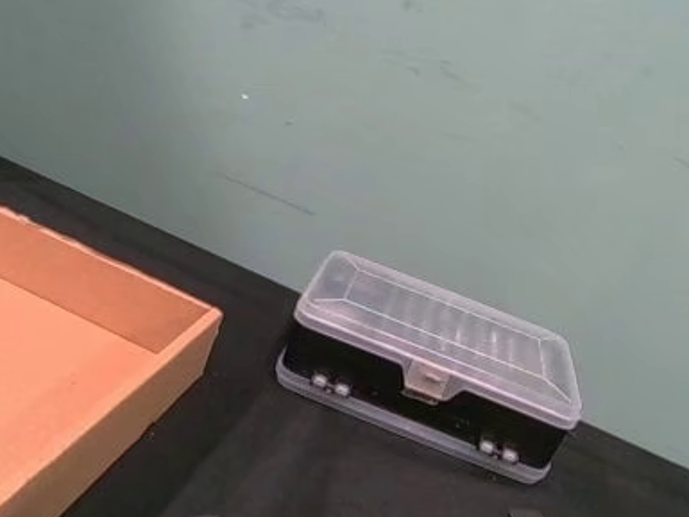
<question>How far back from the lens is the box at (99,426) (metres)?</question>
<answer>Around 0.253 metres</answer>
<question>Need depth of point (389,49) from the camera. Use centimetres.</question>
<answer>Around 68.0 centimetres</answer>
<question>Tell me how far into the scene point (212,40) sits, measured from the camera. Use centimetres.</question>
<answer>Around 72.9 centimetres</answer>
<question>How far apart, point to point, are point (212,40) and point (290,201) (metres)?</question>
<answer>Around 0.183 metres</answer>
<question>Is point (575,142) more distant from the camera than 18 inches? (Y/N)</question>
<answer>Y</answer>
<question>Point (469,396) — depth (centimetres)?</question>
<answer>Around 36.3 centimetres</answer>
